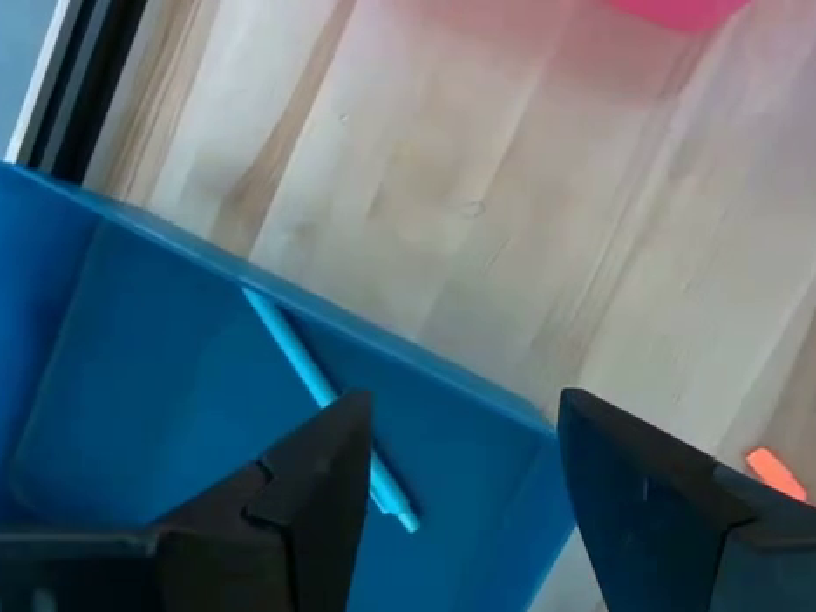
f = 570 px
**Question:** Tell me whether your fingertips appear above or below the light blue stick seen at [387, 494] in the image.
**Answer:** above

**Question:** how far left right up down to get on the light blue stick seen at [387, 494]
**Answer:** 2.6 cm to the left; 10.3 cm down

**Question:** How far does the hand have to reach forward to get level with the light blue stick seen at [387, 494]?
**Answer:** 11.2 cm

